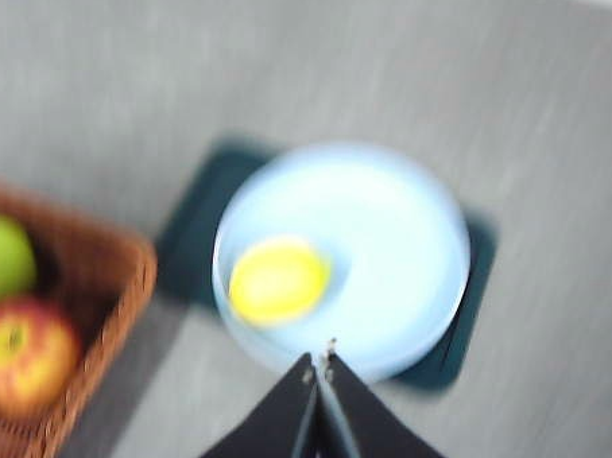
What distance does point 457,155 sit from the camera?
22.13 inches

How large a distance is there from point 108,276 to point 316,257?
16.5 cm

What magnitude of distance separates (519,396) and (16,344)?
1.148 ft

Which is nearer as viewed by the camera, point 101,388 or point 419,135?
point 101,388

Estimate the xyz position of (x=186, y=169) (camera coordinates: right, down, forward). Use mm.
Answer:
(-109, -55, 563)

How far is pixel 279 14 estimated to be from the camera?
2.198 ft

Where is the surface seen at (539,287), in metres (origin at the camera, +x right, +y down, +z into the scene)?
(0.189, 0.048, 0.488)

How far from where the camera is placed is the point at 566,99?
59.2cm

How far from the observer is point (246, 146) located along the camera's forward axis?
1.873ft

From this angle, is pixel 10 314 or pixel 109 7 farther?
pixel 109 7

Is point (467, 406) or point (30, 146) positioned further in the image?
point (30, 146)

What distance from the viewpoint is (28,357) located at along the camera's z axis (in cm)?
39.2

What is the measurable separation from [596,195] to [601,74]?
150 mm

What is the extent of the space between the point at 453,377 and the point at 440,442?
4.8cm

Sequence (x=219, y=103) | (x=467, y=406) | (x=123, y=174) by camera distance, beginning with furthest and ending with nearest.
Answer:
1. (x=219, y=103)
2. (x=123, y=174)
3. (x=467, y=406)

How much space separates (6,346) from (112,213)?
0.568 feet

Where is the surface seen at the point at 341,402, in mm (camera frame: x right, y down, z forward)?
(6, 30, 104)

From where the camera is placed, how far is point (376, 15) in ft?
2.176

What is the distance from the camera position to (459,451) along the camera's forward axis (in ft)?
1.389

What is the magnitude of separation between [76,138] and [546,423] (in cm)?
47.9

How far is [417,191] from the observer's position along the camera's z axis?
50.6 cm

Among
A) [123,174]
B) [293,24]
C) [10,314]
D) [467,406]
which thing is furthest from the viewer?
[293,24]

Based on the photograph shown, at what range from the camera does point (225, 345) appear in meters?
0.473
